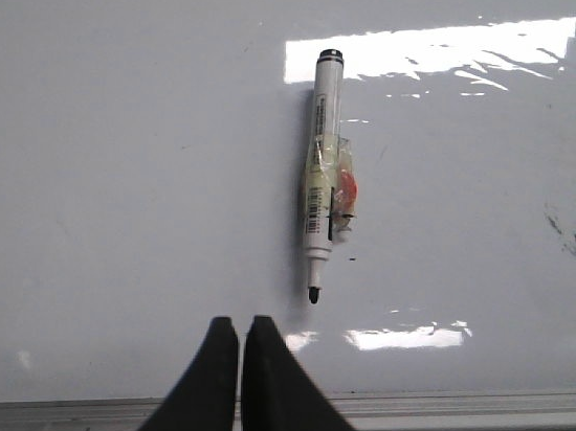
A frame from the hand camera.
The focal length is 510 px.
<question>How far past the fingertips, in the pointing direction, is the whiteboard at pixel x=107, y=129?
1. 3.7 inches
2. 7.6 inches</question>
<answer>2.</answer>
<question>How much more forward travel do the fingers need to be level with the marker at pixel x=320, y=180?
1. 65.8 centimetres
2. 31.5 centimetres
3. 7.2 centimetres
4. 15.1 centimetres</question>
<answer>4.</answer>
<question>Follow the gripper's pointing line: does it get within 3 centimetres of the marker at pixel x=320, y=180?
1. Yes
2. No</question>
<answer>2.</answer>
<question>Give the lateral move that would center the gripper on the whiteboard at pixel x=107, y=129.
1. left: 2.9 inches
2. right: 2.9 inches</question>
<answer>1.</answer>
